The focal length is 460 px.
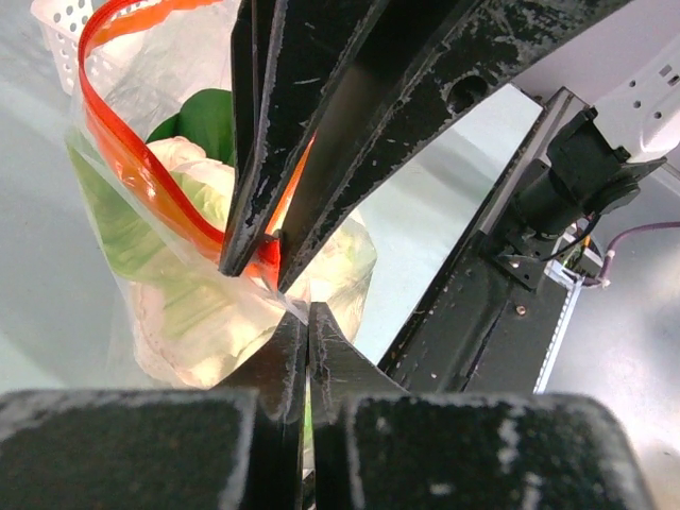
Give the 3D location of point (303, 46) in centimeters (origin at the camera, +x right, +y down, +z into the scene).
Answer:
(-0.7, -4.2, 9.0)

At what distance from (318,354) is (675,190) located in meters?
0.791

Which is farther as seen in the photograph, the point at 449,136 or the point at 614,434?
the point at 449,136

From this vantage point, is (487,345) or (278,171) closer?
(278,171)

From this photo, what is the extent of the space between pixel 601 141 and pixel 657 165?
5.2 centimetres

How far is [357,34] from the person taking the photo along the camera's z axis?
0.089 meters

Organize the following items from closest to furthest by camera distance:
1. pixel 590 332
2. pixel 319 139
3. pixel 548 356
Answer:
1. pixel 319 139
2. pixel 548 356
3. pixel 590 332

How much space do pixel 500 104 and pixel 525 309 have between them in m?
0.333

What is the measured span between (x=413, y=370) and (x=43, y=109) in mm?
405

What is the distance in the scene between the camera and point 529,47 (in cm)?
8.8

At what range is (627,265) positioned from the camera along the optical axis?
571 millimetres

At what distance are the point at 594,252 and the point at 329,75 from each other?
0.553 m

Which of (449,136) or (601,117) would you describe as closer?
(601,117)

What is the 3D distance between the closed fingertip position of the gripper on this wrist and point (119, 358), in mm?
234

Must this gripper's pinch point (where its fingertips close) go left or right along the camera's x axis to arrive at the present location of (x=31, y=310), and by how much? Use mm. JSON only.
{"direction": "left", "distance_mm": 213}

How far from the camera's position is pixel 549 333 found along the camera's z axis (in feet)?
1.542

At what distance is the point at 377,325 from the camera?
0.411 m

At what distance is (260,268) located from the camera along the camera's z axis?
0.468 feet

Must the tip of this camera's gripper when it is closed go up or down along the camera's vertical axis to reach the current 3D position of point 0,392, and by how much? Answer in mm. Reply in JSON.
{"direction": "down", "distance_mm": 71}

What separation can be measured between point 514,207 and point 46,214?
472 mm

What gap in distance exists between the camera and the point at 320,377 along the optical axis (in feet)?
0.282

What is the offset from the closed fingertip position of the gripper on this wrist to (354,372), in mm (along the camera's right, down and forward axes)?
(12, 3, -61)

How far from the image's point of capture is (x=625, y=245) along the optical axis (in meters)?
0.589

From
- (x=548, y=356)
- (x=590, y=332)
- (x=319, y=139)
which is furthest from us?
(x=590, y=332)

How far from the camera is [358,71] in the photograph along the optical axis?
11.0 centimetres

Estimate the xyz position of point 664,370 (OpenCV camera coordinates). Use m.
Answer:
(0.349, 0.124, 0.507)

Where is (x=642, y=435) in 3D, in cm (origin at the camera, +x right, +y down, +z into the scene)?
(29.1, 17.4, 45.3)
